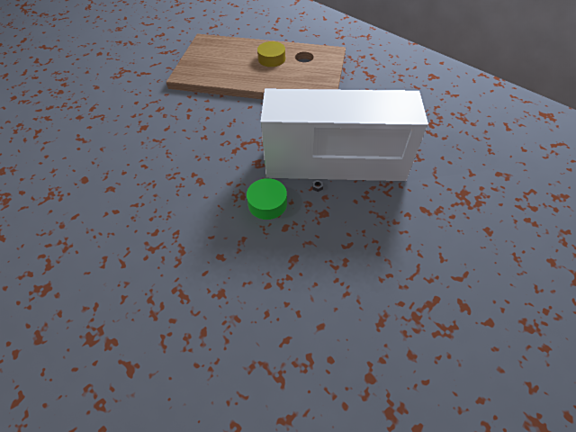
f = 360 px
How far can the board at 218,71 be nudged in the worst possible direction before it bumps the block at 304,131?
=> 65 millimeters
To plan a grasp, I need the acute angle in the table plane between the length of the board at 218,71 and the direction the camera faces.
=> 78°
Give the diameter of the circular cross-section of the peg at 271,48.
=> 35 millimeters
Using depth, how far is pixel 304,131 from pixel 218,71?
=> 201 millimeters
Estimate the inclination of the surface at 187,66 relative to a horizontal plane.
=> 0°
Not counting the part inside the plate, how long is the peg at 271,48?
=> 14 millimeters
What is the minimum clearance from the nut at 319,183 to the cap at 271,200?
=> 28 millimeters
